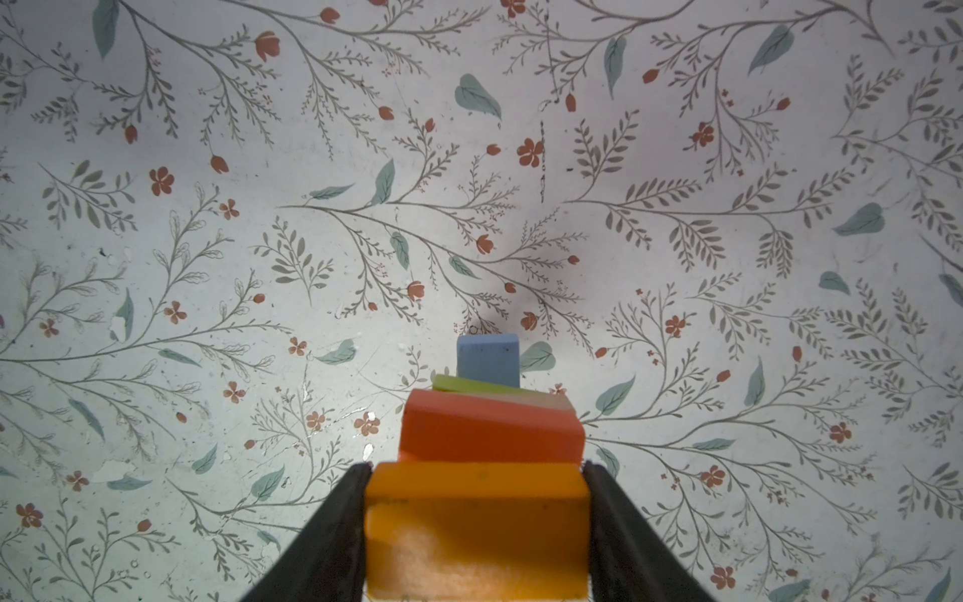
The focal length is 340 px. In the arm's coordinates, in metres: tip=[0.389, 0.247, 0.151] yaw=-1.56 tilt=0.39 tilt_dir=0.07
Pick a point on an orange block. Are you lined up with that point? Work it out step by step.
Orange block: at (473, 532)
Spot straight below the gripper: (474, 485)
Error right in the image ~ 0.000 m
Error up in the image ~ -0.001 m
Image right, in the arm's axes = (cos(yaw), sin(yaw)) = (cos(-1.56), sin(-1.56)) = (0.011, -1.000)
Image up, in the arm's axes = (-sin(yaw), cos(yaw)) = (1.000, 0.011)
Move = error right * image right + error up * image up = 0.000 * (0.011, -1.000) + (-0.001) * (1.000, 0.011) = (-0.001, 0.000) m
Goal = tip + move = (0.389, 0.247) + (-0.001, 0.000) = (0.388, 0.247) m
Length of the move = sqrt((-0.001)**2 + 0.000**2) = 0.001 m
Lined up (within 0.02 m)? 0.001 < 0.02, so yes
